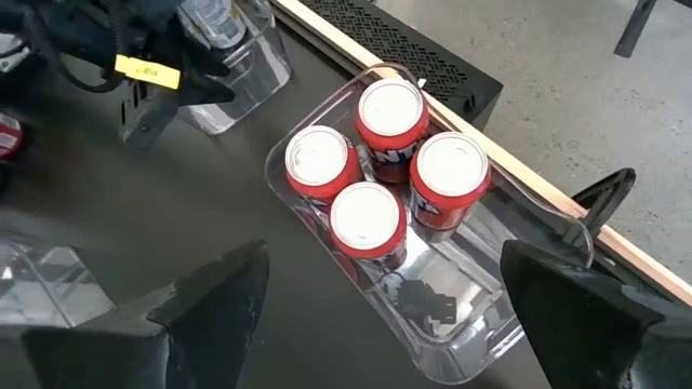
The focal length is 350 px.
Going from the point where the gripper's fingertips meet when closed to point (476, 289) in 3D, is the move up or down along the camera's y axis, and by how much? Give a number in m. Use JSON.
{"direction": "down", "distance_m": 0.077}

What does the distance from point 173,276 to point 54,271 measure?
0.168m

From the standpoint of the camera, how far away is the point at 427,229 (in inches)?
15.40

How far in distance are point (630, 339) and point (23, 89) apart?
76.8 cm

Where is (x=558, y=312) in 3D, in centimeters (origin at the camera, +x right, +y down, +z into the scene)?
(4.8, 2.6, 8.1)

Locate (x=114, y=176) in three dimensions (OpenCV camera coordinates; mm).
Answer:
(-325, -30, 475)

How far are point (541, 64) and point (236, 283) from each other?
4.988ft

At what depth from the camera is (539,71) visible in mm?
1299

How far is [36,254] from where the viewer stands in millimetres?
444

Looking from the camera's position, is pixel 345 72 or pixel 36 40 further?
pixel 345 72

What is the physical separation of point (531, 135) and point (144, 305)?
137.1 cm

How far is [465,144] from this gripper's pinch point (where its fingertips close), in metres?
0.207

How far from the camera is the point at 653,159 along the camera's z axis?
1.148 metres

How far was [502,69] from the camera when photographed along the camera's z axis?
1.325 m

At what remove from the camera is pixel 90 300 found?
430 mm

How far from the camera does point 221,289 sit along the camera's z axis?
0.074 meters

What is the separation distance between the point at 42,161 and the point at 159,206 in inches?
8.35

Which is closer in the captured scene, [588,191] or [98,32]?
[98,32]

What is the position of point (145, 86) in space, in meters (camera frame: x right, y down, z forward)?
(-0.153, -0.083, 0.258)

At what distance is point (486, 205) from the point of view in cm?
38.9

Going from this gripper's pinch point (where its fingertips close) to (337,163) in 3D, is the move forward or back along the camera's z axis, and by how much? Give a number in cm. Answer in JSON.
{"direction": "forward", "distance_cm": 18.1}

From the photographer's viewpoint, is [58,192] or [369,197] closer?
[369,197]

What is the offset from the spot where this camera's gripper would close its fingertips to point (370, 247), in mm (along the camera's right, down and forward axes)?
(4, 20, 163)

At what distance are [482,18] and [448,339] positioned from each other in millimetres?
1421

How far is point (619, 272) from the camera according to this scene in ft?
1.088

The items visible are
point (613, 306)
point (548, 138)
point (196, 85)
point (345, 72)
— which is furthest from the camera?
point (548, 138)

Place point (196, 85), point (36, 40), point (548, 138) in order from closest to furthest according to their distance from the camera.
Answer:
point (36, 40), point (196, 85), point (548, 138)
